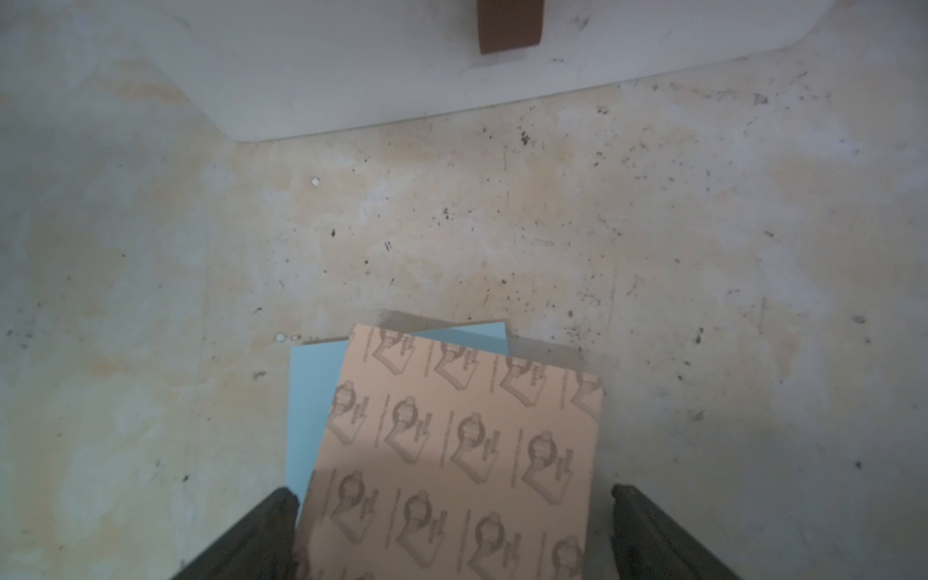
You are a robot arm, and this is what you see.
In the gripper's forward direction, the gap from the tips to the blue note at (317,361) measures 0.03 m.
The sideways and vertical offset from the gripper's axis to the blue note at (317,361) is 0.05 m left and 0.02 m up.
